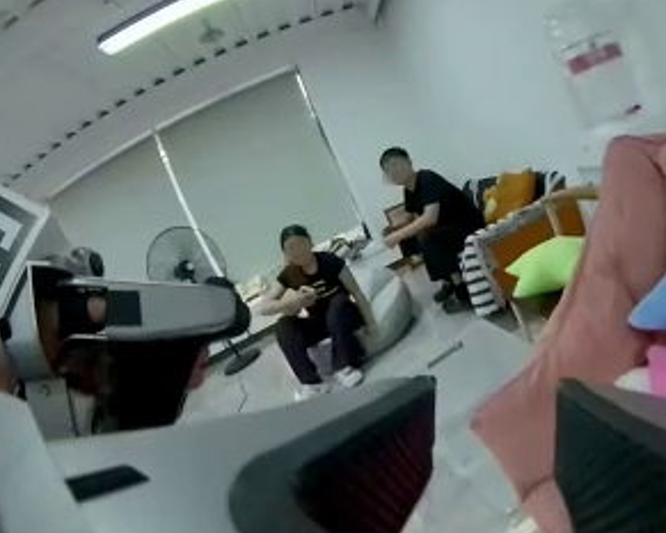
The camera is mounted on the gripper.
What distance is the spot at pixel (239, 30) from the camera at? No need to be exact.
Roughly 327 cm
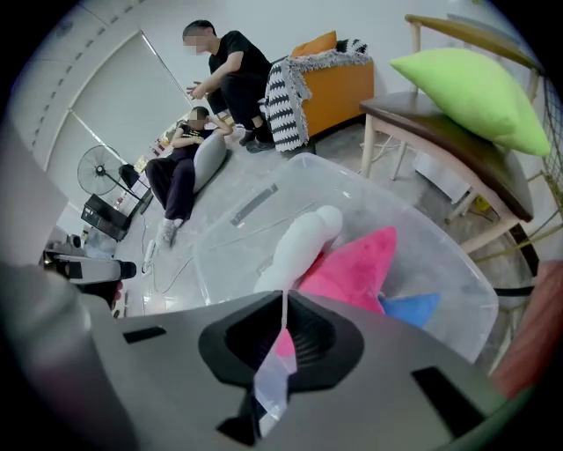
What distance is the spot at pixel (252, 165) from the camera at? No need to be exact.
Roughly 96 cm
